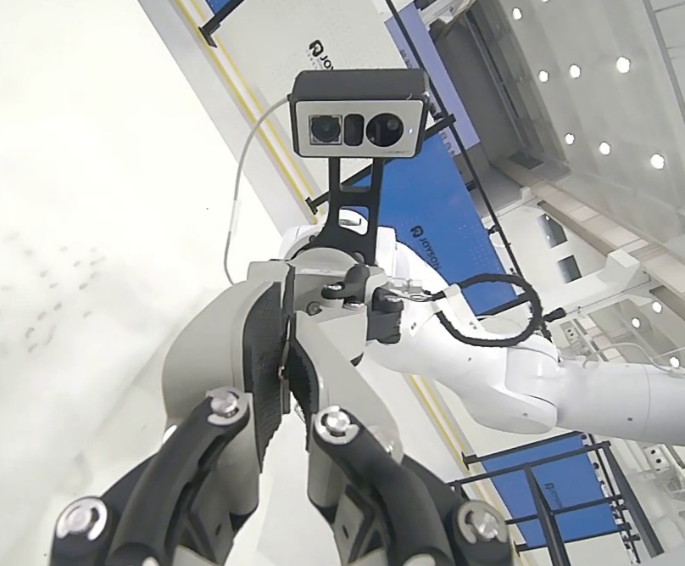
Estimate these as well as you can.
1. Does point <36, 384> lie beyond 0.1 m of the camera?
Yes
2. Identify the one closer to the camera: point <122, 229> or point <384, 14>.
Point <122, 229>
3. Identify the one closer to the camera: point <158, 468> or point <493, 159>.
Point <158, 468>
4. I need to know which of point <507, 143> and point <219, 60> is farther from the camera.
Point <507, 143>
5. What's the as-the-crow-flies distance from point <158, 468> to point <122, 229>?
0.3 m
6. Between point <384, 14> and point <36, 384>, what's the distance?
3.1 m
